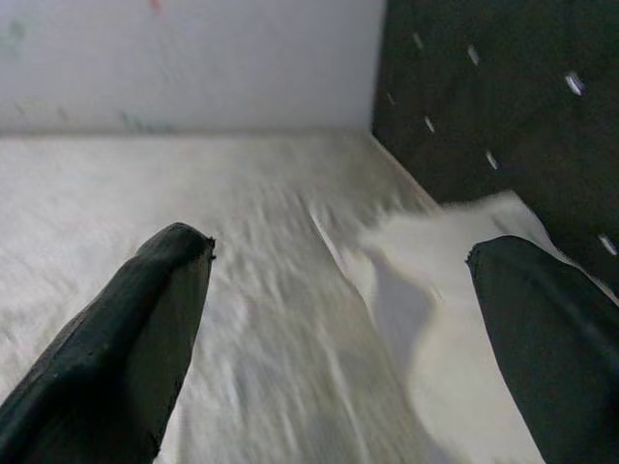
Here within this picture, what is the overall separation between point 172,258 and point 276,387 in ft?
1.67

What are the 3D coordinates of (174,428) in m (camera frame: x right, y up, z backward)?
(-0.164, -0.246, -0.485)

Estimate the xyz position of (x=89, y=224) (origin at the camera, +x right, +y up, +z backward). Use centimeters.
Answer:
(-47.2, 0.9, -85.4)

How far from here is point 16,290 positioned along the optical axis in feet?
2.22

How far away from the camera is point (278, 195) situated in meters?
1.00

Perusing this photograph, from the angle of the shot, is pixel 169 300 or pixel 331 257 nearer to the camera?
pixel 169 300

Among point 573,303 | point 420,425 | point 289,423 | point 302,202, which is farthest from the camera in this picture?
point 302,202

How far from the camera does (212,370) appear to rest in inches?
21.92

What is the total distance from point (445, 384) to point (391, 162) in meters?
0.85

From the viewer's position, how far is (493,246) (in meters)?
0.10

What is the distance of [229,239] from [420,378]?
0.50 m

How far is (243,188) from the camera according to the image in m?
1.02

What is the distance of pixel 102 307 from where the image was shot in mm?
64

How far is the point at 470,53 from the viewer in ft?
2.70

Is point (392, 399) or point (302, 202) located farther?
point (302, 202)

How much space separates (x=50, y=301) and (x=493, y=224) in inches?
28.77

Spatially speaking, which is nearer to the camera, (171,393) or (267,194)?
(171,393)

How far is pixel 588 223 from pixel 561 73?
0.24 meters

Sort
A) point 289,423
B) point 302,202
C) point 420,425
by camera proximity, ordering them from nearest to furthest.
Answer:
1. point 420,425
2. point 289,423
3. point 302,202

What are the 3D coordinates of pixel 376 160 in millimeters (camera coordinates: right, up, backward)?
(207, 205, -1194)

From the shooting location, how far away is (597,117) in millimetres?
560

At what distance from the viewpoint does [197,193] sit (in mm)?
990

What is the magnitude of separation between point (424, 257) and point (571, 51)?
0.39 meters
